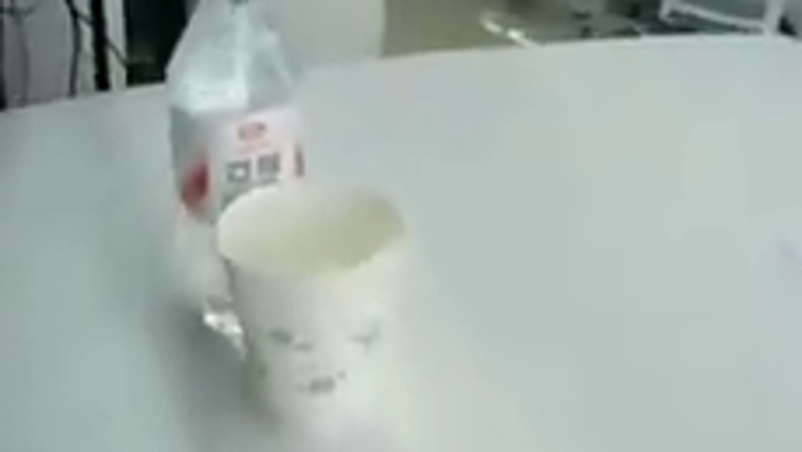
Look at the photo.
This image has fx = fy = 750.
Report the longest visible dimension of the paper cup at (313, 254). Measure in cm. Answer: Approximately 9.8 cm.
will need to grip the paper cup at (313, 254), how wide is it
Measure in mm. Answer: 59 mm
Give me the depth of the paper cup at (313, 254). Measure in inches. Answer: 10.1 in or so.
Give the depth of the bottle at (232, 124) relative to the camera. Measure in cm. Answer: That's 28.6 cm.
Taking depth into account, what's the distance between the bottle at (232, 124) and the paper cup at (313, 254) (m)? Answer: I'd say 0.070 m.
